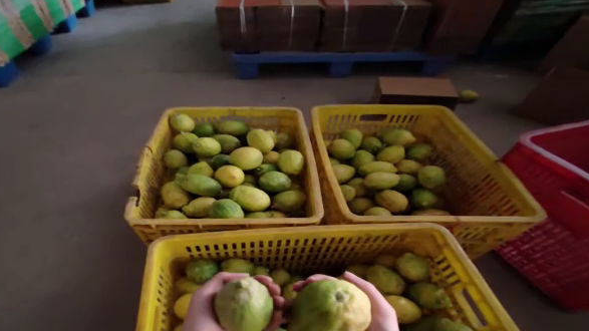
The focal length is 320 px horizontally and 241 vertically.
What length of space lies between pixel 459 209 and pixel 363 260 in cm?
34.6

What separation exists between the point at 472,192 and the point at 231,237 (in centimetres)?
58.8

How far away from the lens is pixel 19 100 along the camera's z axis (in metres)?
1.35

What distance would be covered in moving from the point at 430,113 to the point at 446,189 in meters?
0.26

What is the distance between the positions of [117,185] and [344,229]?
30.16 inches

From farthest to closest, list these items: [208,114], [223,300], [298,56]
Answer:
[298,56], [208,114], [223,300]

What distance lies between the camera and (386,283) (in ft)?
1.72

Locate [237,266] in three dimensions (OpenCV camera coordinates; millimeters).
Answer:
(-99, 237, 521)

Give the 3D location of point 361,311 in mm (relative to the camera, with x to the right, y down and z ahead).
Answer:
(55, 156, 239)

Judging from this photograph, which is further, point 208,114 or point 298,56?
point 298,56

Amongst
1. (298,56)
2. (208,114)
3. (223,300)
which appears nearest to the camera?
(223,300)

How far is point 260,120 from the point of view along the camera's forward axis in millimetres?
911

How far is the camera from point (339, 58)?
1600mm

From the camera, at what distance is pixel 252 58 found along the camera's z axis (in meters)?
1.56

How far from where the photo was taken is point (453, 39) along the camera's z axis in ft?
5.58

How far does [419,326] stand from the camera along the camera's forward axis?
1.615ft

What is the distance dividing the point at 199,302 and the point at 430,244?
0.45 meters

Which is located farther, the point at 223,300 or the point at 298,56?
the point at 298,56

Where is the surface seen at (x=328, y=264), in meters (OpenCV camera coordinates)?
(0.071, 0.269, 0.629)

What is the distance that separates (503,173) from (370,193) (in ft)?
0.86

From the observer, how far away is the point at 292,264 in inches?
23.92

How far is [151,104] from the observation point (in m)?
1.46
